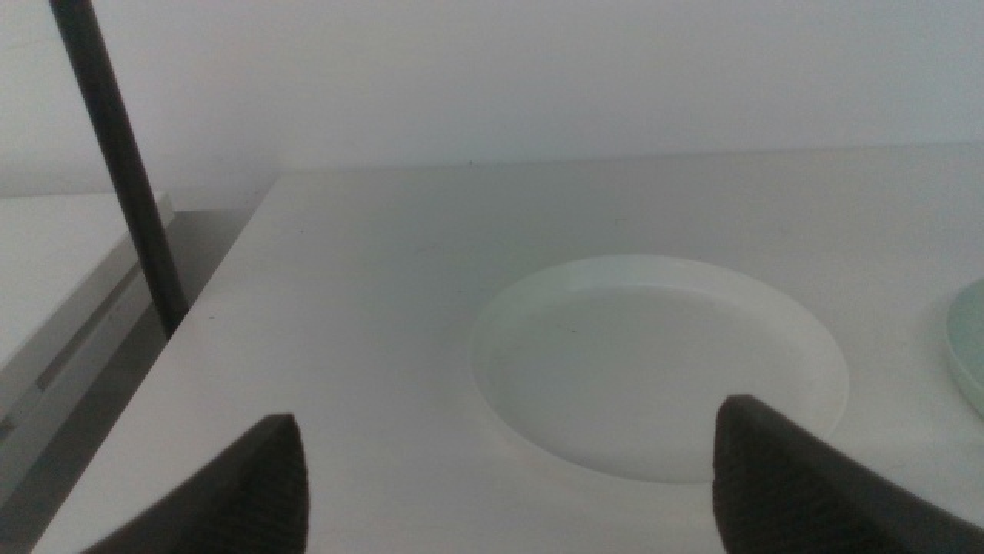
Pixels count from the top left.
[INFO] depth reading for the white bowl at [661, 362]: 38.0 cm
[INFO] the white bowl offset left or right of the gripper: right: 8.9 cm
